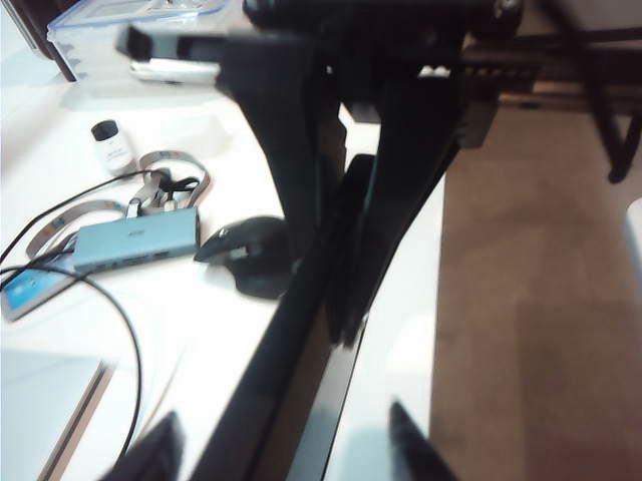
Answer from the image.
Point 247,162 nearer to the lens than point 134,319? Return JSON.
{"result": false}

Is point 138,193 in front of point 27,429, as seen from the camera? Return JSON.
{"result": false}

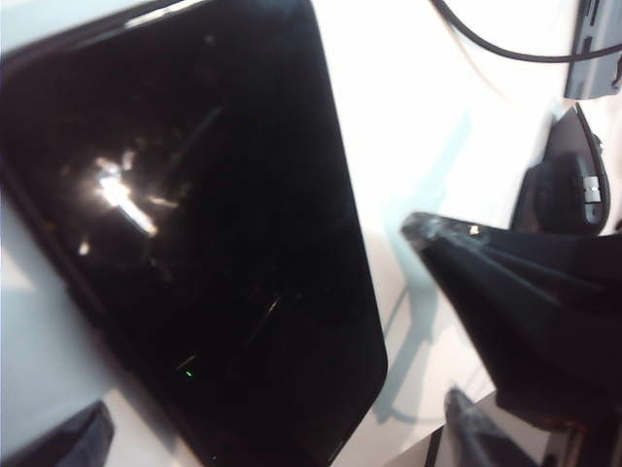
Point 458,217 nearer to the lens than point 148,222? Return JSON.
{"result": false}

Is point 546,301 in front of point 388,150, as seen from the camera? Return JSON.
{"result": true}

